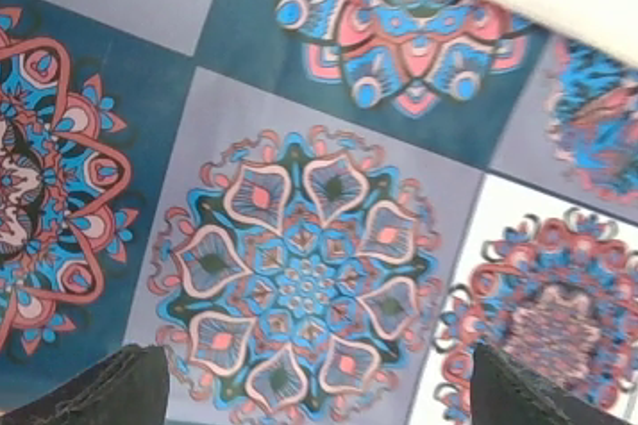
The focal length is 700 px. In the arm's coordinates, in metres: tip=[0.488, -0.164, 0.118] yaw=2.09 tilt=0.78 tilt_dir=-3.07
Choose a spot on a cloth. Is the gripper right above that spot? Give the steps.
Cloth: at (202, 129)
Going straight down, the gripper lands at: (204, 279)
Gap right in the image ≈ -0.001 m
Gap up in the image ≈ 0.049 m
Image right, in the arm's axes = (cos(yaw), sin(yaw)) = (cos(2.09), sin(2.09)) = (-0.496, 0.868)
Image up, in the arm's axes = (-sin(yaw), cos(yaw)) = (-0.868, -0.496)
Move = gap right × image right + gap up × image up = -0.001 × (-0.496, 0.868) + 0.049 × (-0.868, -0.496) = (-0.042, -0.025) m
Goal = tip + move = (0.488, -0.164) + (-0.042, -0.025) = (0.446, -0.189) m
Distance to move = √((-0.042)² + (-0.025)²) = 0.049 m
Lined up (within 0.02 m)? 0.049 ≥ 0.02, so no
